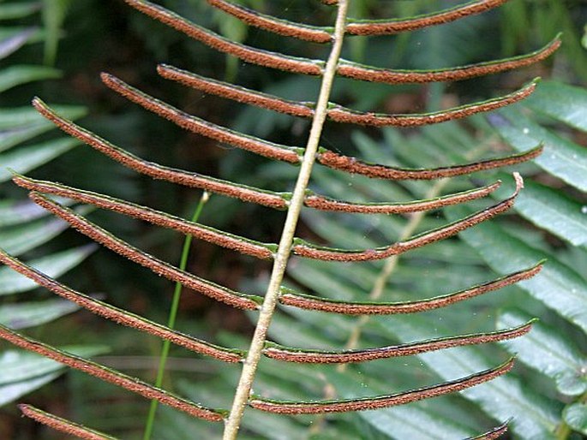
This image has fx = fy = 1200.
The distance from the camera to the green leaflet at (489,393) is 52.2cm.
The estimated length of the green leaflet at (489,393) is 9.0cm.
